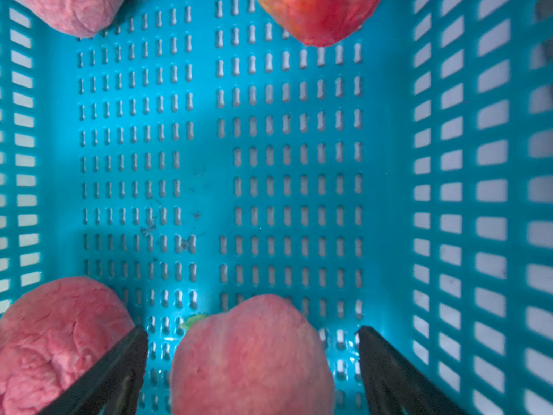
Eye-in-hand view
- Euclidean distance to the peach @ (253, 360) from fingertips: 0.013 meters
